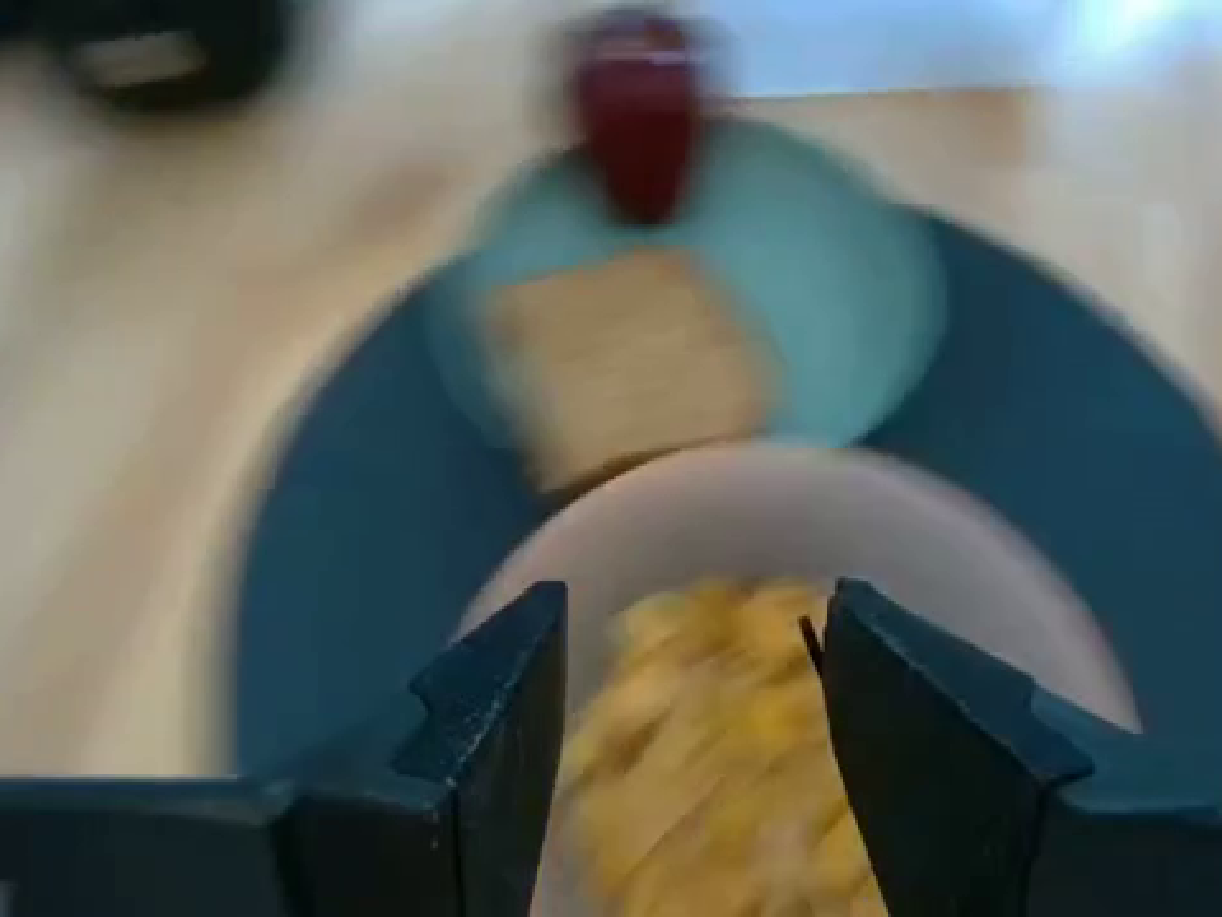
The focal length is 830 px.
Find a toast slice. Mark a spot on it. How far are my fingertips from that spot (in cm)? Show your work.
Where the fingertips would meet: at (687, 611), depth ≈ 11.0 cm
Toast slice: at (630, 347), depth ≈ 30.6 cm
Forward = object depth - fingertip depth = 30.6 - 11.0 = 19.6 cm
Right of the fingertips ≈ -0.3 cm
Down from the fingertips ≈ -6.3 cm
Distance = √(forward² + right² + down²) = √(19.6² + (-0.3)² + (-6.3)²) = 20.6 cm
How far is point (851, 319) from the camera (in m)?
0.323
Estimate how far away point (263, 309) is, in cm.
35.0
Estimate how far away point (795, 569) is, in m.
0.249
